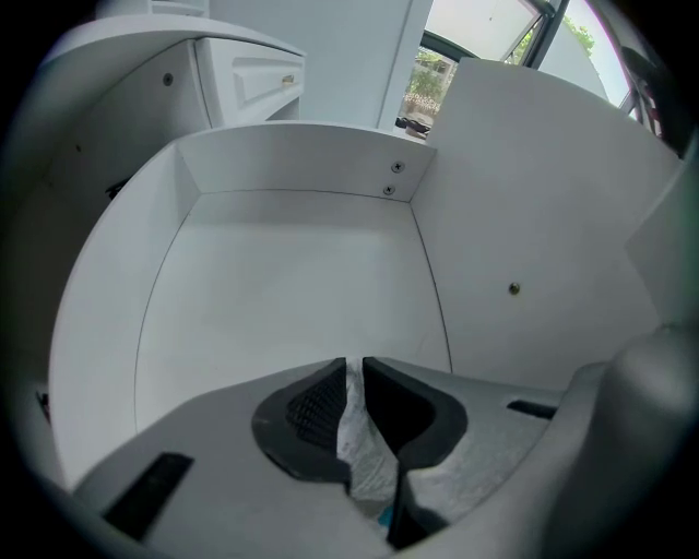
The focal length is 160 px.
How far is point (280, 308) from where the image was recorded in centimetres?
12.8

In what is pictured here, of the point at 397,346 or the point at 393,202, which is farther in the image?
the point at 393,202

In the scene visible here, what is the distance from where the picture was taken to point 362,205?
194 mm

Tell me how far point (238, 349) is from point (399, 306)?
0.460 ft

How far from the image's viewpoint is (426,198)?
0.565ft

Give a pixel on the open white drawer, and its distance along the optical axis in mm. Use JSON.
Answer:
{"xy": [284, 285], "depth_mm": 137}

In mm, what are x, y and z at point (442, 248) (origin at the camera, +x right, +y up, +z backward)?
(90, 28, -148)

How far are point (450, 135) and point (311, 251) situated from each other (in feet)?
0.603

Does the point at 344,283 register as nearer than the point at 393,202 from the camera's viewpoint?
Yes

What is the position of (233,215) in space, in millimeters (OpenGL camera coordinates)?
(-134, 70, -160)

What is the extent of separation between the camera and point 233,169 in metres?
0.148

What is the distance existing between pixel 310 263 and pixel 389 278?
2.98 inches

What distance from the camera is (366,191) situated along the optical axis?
0.645 feet

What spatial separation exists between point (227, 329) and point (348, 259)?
12.3 cm

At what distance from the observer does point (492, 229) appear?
0.313 feet

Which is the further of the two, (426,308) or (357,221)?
(357,221)

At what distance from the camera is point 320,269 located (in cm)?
14.9

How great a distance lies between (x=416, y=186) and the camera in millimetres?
189
